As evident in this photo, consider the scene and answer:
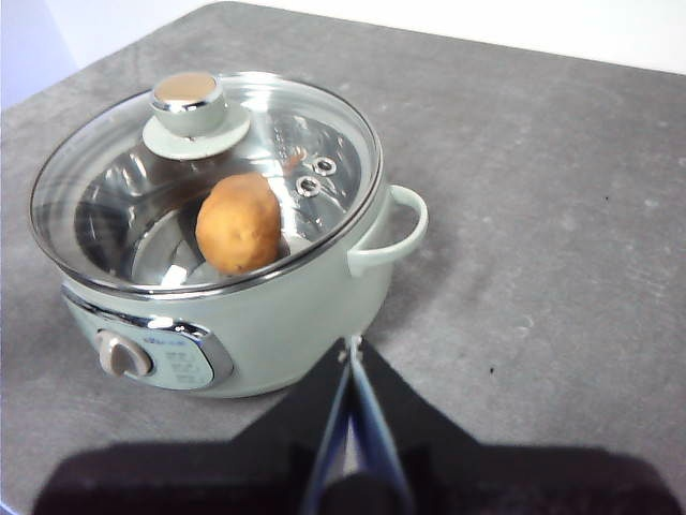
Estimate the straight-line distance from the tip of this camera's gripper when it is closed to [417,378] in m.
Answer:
0.250

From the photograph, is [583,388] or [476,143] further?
[476,143]

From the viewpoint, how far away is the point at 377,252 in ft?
0.970

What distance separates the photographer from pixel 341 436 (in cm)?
11.1

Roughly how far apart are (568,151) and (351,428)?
0.501 metres

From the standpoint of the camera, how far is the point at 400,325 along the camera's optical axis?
0.403 metres

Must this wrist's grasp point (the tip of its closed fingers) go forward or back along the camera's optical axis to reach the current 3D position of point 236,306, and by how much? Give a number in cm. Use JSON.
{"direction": "forward", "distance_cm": 14.0}

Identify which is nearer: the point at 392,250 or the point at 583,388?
the point at 392,250

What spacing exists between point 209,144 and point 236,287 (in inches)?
3.98

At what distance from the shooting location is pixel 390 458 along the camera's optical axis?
0.079m

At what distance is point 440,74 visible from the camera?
0.681 metres

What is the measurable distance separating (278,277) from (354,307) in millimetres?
78

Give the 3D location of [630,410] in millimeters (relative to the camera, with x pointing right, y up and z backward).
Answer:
(194, -108, -338)

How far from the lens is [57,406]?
1.237 ft

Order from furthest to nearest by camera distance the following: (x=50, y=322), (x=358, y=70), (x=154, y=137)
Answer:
(x=358, y=70), (x=50, y=322), (x=154, y=137)

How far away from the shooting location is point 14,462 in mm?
348

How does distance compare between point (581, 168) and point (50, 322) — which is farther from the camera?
point (581, 168)

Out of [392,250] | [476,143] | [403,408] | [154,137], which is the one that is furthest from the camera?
[476,143]

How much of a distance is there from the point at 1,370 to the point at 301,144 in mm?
314

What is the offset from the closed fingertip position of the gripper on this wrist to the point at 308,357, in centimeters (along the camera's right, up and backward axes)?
(-3.0, -4.4, -19.8)

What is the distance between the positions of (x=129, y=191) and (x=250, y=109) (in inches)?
4.70

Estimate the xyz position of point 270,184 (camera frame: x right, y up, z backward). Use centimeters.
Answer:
(-7.0, 6.2, -41.9)

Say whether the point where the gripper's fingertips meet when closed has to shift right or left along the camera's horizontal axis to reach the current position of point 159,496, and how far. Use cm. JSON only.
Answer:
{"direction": "left", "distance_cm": 2.1}

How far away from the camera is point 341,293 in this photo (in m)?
0.314

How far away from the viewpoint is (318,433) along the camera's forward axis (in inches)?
3.21

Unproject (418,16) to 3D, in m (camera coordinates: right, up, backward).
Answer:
(0.107, 0.382, -0.775)

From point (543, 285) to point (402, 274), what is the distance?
0.122m
